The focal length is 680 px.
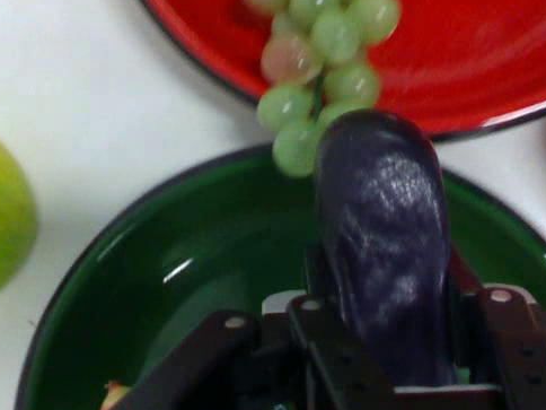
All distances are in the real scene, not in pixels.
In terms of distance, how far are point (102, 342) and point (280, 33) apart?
0.134 metres

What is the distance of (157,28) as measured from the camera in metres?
0.279

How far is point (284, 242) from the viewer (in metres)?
0.266

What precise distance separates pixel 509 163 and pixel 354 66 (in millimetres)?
77

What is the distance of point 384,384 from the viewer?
11.2 cm

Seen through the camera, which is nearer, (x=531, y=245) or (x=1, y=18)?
(x=531, y=245)

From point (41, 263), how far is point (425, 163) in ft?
0.563

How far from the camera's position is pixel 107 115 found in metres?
0.278

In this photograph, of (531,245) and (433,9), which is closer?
(531,245)

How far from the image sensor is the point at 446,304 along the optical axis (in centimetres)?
16.7

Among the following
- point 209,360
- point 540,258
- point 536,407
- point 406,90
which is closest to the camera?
point 536,407

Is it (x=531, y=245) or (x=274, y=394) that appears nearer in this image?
(x=274, y=394)

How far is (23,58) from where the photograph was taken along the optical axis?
28.2 cm

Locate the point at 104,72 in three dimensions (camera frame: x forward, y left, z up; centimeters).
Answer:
(27.9, 6.9, 5.4)

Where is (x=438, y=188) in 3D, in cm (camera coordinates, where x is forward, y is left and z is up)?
(17.3, -4.2, 0.4)

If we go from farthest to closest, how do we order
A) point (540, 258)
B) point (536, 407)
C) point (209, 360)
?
point (540, 258)
point (209, 360)
point (536, 407)

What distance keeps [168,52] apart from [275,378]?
169 mm

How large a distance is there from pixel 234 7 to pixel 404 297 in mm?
150

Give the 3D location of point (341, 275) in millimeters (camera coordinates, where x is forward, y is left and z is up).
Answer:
(170, -17, -17)

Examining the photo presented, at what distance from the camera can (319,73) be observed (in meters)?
0.236

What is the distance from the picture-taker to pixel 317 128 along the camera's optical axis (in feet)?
0.748

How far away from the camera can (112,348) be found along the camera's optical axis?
26.4cm

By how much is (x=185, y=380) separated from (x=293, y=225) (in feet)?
0.474
